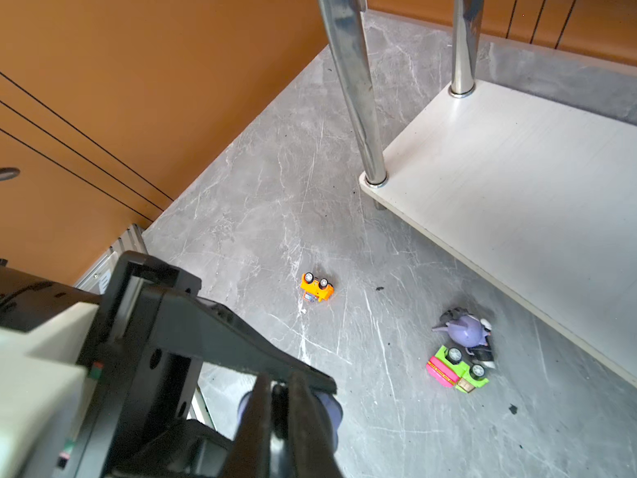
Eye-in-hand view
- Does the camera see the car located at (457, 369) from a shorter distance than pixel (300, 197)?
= yes
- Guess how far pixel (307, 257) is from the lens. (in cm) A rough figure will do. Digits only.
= 44
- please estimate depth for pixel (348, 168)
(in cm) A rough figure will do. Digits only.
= 48
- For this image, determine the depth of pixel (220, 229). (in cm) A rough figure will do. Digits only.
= 52
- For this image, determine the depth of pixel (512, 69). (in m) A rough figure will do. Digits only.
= 0.46
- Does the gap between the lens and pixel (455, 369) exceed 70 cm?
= no
